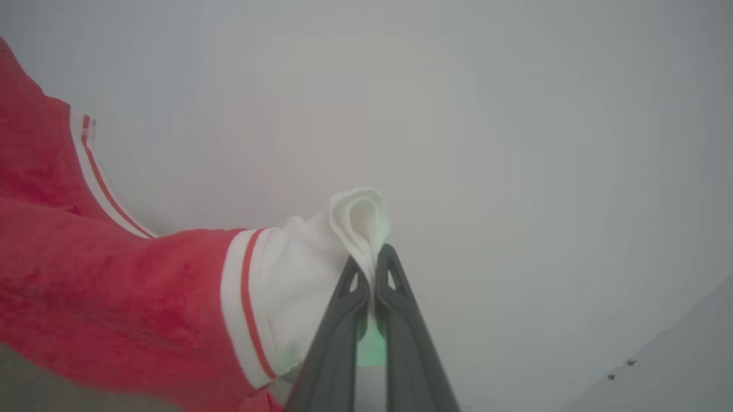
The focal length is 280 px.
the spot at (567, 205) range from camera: 12 inches
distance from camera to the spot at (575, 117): 11 inches
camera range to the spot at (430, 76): 13 inches
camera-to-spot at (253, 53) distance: 13 inches
